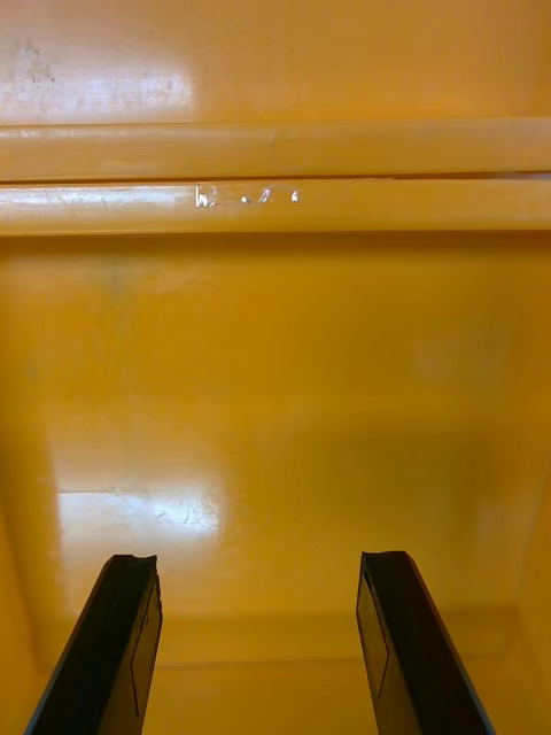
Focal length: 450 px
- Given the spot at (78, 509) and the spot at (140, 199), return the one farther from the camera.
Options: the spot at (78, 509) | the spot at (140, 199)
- the spot at (78, 509)
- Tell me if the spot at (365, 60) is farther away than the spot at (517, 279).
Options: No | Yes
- No
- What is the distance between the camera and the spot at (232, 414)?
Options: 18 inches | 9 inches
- 9 inches
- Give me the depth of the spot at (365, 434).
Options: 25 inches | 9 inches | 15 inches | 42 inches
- 9 inches
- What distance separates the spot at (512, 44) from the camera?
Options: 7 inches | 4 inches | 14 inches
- 7 inches
